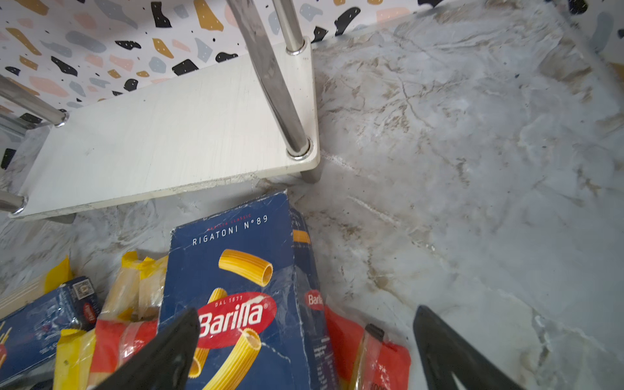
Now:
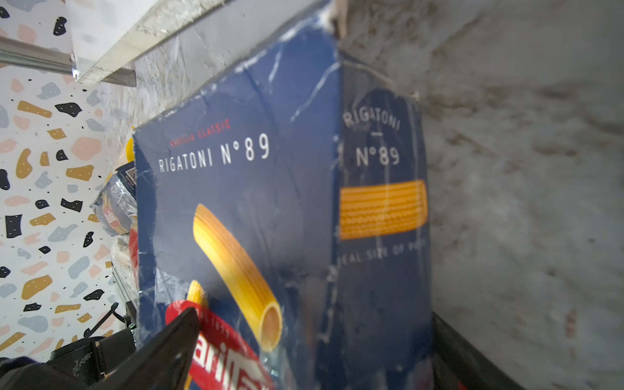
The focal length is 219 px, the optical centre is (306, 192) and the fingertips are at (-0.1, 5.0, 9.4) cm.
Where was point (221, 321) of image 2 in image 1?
[236, 294]
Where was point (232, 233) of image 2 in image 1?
[247, 252]
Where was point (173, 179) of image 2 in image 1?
[204, 245]
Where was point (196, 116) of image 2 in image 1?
[232, 215]
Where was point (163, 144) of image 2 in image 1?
[200, 231]
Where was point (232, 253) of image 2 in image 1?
[246, 260]
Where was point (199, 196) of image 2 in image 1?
[227, 246]
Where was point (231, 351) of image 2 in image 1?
[243, 304]
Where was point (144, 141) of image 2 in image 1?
[182, 233]
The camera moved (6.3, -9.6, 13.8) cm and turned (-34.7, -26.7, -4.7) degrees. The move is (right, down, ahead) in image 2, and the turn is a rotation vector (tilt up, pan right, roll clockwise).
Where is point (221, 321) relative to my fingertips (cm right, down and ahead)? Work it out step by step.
Same point in image 1: (236, 294)
Lens distortion: small
Without the rotation = (236, 294) rotated by (34.7, 26.7, 4.7) degrees = (343, 150)
Shift in y = 150 - 321 = -171 px
Pixels from centre = 150 - 192 = -42 px
Depth = (focal length * move down - pixels from centre * move ahead) / shift = (219 * (-9.6) - (-42) * 13.8) / (-171) = (-2102.4 - (-579.6)) / (-171) = -1522.8 / (-171) = 8.9 cm
Right of the camera ~ -3.5 cm
Down from the camera ~ 4.9 cm
Offset = (right, down, depth) - fingertips = (-3.5, 4.9, 8.9) - (-0.1, 5.0, 9.4) = (-3.4, -0.1, -0.5) cm
Is that point where the fingertips would close? maybe
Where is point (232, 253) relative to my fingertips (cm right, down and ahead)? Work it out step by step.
Same point in image 1: (246, 260)
Lens distortion: small
Without the rotation = (246, 260) rotated by (34.7, 26.7, 4.7) degrees = (354, 120)
Shift in y = 120 - 253 = -133 px
Pixels from centre = 120 - 192 = -72 px
Depth = (focal length * move down - pixels from centre * move ahead) / shift = (219 * (-9.6) - (-72) * 13.8) / (-133) = (-2102.4 - (-993.6)) / (-133) = -1108.8 / (-133) = 8.3 cm
Right of the camera = (x - centre x) * depth / focal length = (232 - 306) * 8.3 / 219 = -2.8 cm
Down from the camera = (y - centre y) * depth / focal length = (253 - 192) * 8.3 / 219 = 2.3 cm
Offset = (right, down, depth) - fingertips = (-2.8, 2.3, 8.3) - (-0.1, 5.0, 9.4) = (-2.7, -2.7, -1.1) cm
Is that point where the fingertips would close? no
